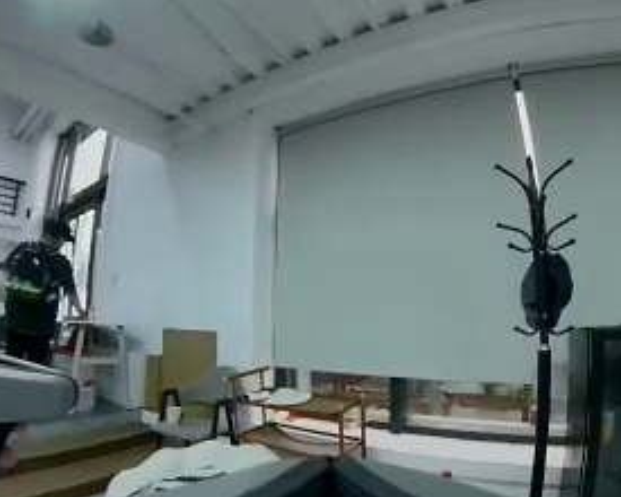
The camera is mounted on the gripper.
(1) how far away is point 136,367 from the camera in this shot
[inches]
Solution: 98.9 inches or so.
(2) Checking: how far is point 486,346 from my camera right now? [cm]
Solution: 151.1 centimeters, roughly.
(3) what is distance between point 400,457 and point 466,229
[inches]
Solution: Roughly 47.6 inches in a straight line.
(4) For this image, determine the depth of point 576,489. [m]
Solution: It's roughly 0.792 meters from the lens.
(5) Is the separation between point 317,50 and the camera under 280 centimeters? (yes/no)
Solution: Yes.
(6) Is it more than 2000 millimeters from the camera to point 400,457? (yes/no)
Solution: No.
